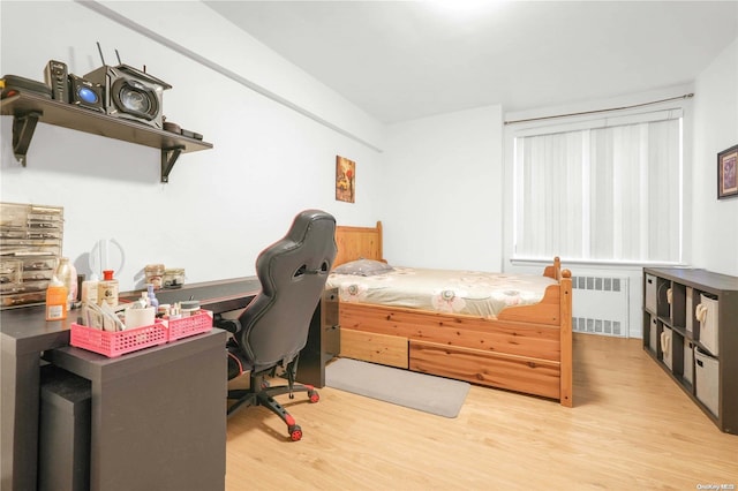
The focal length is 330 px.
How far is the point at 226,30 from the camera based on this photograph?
2.48 meters

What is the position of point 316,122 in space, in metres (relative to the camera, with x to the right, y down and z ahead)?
(-0.57, -1.34, 3.59)

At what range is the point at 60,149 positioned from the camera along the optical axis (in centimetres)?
168

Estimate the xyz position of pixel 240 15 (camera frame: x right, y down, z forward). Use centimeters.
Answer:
(-95, -171, 244)

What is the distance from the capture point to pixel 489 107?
425 centimetres

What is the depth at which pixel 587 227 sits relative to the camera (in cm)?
409

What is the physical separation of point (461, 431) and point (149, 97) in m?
2.59

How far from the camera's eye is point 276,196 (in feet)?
10.1

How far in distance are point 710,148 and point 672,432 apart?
287cm

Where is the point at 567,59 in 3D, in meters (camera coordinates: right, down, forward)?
(1.86, -1.75, 3.08)

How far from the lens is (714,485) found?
1.53 metres

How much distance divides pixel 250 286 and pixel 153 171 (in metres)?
0.96

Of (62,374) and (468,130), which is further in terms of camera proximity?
(468,130)

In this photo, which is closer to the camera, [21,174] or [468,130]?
[21,174]

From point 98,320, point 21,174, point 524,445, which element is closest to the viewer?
point 98,320

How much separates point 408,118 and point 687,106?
3.15 metres

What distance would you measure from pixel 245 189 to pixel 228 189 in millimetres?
166

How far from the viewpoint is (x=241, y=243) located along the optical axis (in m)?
2.75

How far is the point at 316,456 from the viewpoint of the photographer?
5.68 feet

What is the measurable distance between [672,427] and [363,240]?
10.9 ft

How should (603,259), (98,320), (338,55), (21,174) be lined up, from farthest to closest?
(603,259), (338,55), (21,174), (98,320)

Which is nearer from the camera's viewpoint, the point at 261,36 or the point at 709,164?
the point at 261,36

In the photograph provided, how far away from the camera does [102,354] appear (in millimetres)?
970
